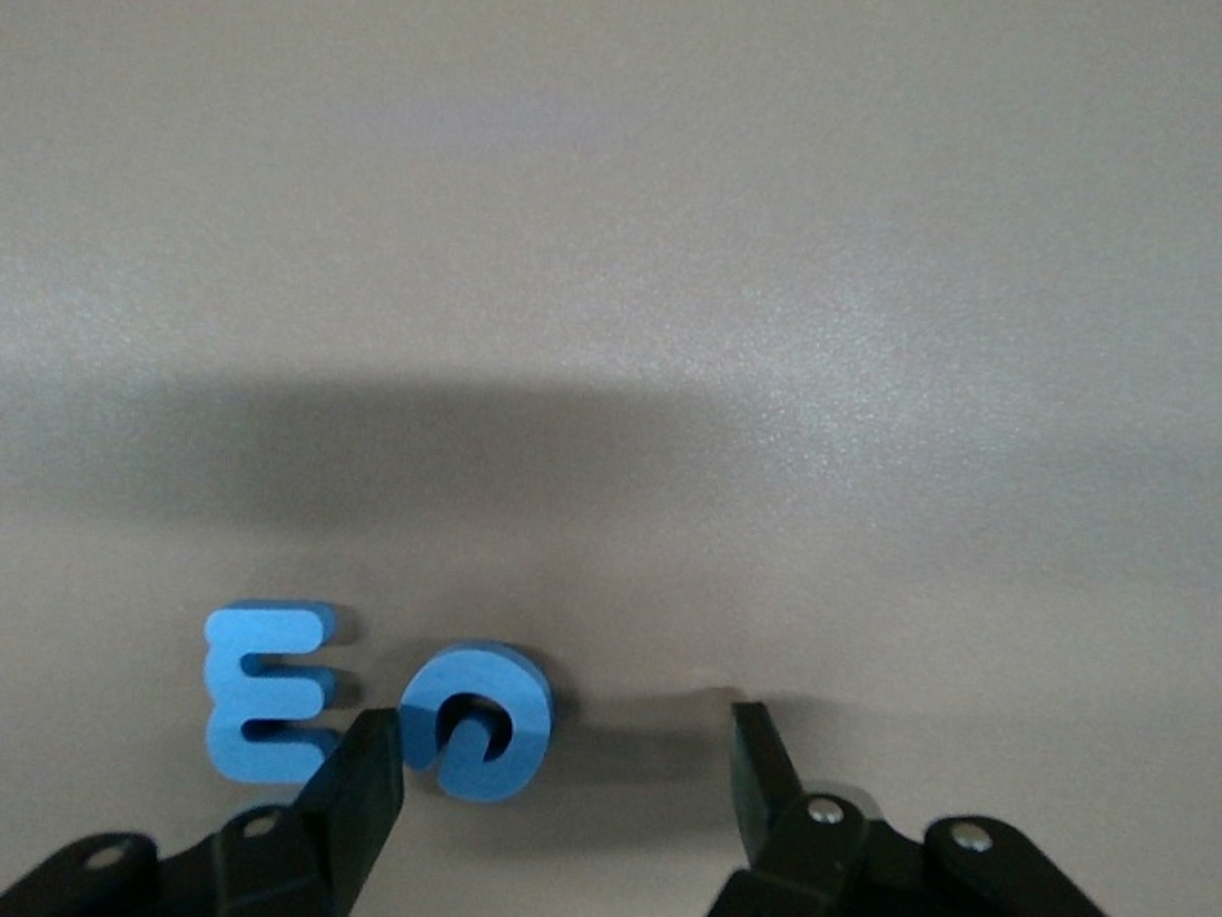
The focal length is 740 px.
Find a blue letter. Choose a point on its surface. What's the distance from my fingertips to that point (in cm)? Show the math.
Where the fingertips would meet: at (566, 730), depth ≈ 16.4 cm
Blue letter: at (256, 696), depth ≈ 15.0 cm
Ahead = object depth - fingertip depth = 15.0 - 16.4 = -1.4 cm
Right of the fingertips ≈ -6.2 cm
Down from the fingertips ≈ -1.2 cm
Total distance = √(ahead² + right² + down²) = √((-1.4)² + (-6.2)² + (-1.2)²) = 6.5 cm
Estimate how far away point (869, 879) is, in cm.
10.1
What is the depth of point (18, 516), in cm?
15.4
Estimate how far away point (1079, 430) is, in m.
0.153
